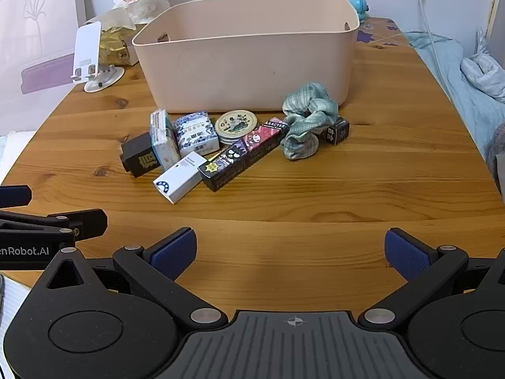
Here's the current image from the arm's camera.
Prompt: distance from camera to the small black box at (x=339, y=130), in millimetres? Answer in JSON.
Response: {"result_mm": 338}

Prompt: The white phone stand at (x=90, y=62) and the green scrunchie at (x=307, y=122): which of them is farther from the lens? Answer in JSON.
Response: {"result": "white phone stand"}

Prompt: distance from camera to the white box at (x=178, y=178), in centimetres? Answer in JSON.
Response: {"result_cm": 29.7}

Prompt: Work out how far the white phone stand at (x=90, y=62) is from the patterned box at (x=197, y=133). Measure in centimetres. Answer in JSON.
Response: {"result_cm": 32.7}

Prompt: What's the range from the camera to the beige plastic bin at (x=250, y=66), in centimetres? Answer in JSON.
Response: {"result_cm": 33.1}

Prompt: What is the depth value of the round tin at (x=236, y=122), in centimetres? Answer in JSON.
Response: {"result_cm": 34.9}

